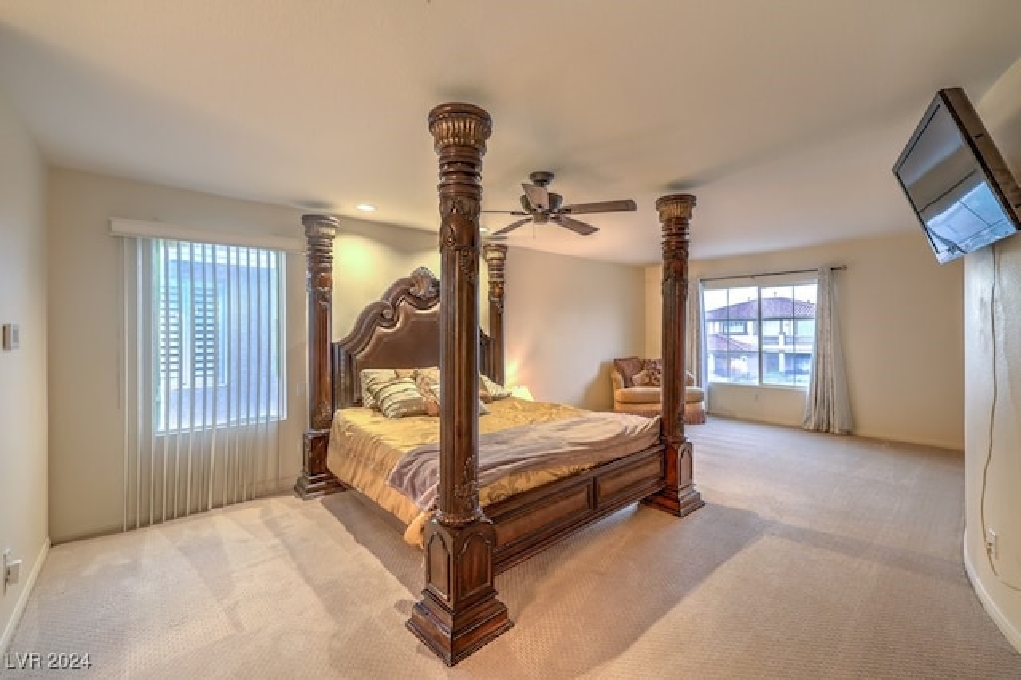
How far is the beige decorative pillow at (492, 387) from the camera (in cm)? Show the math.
Opposite edges: (479, 375), (510, 394)
Actual size ~ 37.5 cm
Size in the image = sqrt((510 - 479)**2 + (394 - 375)**2) = 36 px
Focal length ~ 430 px
Depth = focal length * actual size / size in the image = 430 * 37.5 / 36 = 447.9 cm
